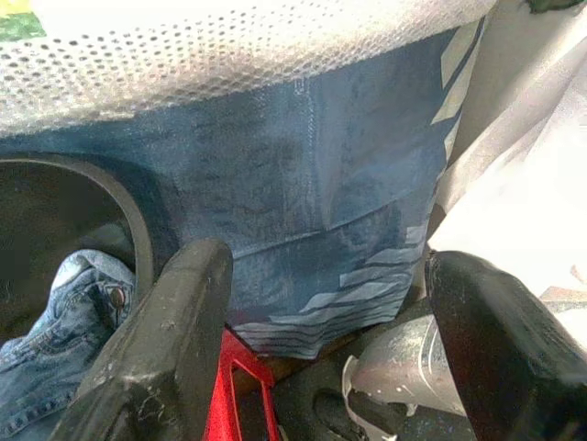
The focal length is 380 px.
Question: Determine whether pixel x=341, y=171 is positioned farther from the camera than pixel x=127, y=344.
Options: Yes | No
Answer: Yes

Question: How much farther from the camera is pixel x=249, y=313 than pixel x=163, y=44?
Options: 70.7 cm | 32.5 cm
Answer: 32.5 cm

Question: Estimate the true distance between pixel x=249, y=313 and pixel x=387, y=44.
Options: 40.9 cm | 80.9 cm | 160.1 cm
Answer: 40.9 cm

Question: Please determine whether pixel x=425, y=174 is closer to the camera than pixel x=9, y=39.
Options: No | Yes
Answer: No

